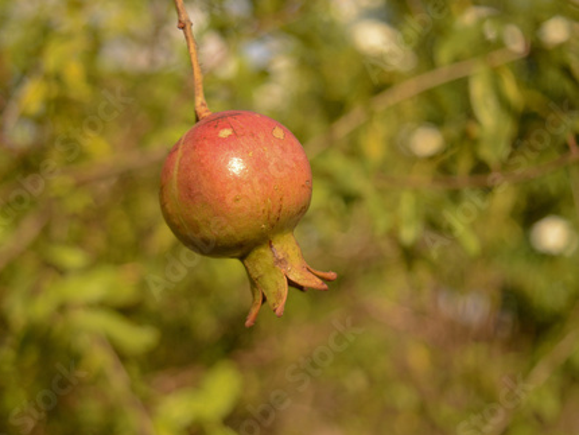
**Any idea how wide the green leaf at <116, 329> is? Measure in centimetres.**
1.7 centimetres

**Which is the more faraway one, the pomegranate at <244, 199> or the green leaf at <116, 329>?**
The green leaf

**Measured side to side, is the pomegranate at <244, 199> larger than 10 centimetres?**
No

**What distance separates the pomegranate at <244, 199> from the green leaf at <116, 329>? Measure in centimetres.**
22.2 centimetres

